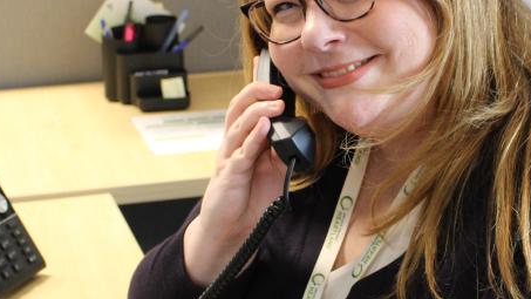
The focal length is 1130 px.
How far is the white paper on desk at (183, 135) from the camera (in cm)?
200.2
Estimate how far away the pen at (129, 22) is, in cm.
221.1
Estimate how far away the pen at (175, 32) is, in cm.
217.8
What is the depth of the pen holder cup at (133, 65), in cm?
215.8
